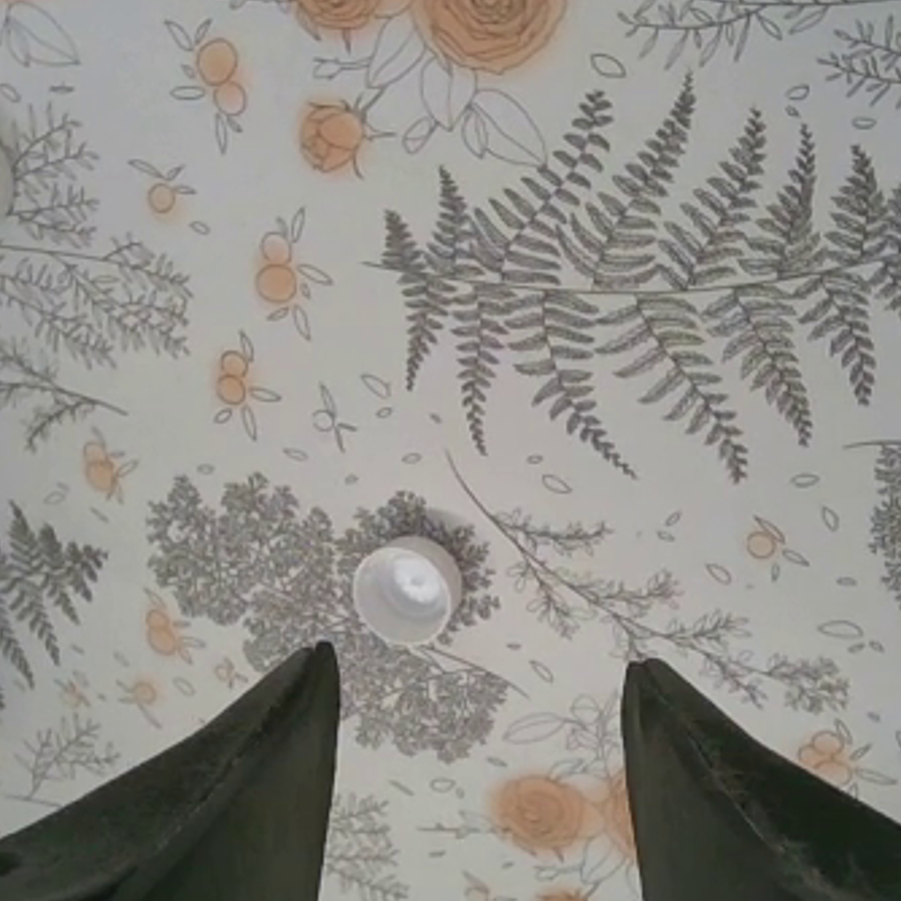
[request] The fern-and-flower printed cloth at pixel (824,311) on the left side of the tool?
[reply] Nope.
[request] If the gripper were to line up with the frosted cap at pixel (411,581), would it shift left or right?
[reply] Left.
